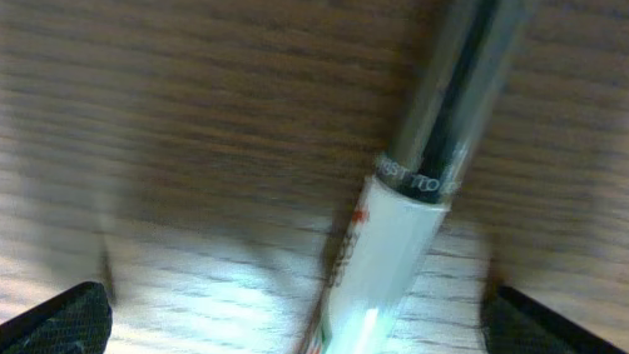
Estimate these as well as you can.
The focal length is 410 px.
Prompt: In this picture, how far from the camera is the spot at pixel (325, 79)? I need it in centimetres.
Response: 8.0 cm

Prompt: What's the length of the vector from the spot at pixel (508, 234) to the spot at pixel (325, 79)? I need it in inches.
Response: 2.1 in

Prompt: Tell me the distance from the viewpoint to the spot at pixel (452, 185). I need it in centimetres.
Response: 7.8 cm

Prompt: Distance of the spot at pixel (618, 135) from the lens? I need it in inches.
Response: 3.4 in

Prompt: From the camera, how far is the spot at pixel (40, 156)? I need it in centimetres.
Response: 8.5 cm

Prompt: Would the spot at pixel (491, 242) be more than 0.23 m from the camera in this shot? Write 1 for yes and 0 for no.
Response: 0

